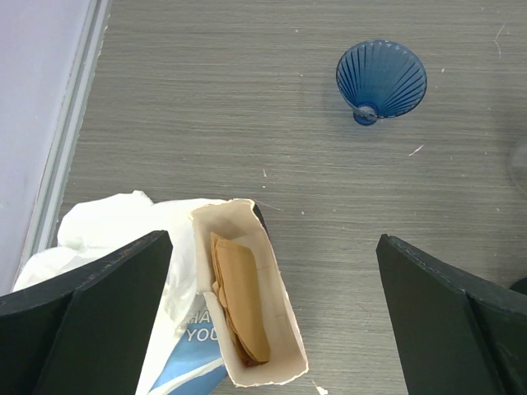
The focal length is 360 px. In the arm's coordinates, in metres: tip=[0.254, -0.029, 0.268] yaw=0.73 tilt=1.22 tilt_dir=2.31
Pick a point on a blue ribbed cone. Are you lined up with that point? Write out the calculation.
Blue ribbed cone: pixel (380, 70)
Spot straight below the gripper: (277, 280)
Gap right in the picture ~ 0.115 m
Gap up in the picture ~ 0.235 m
Picture right, in the arm's axes = (cos(yaw), sin(yaw)) = (cos(0.73), sin(0.73)) = (0.745, 0.667)
Picture up, in the arm's axes = (-sin(yaw), cos(yaw)) = (-0.667, 0.745)
Move = gap right * picture right + gap up * picture up = 0.115 * (0.745, 0.667) + 0.235 * (-0.667, 0.745) = (-0.071, 0.252) m
Goal = tip + move = (0.254, -0.029) + (-0.071, 0.252) = (0.183, 0.223) m
Distance to move = sqrt((-0.071)**2 + 0.252**2) = 0.262 m
Lined up (within 0.02 m)? 0.262 >= 0.02, so no
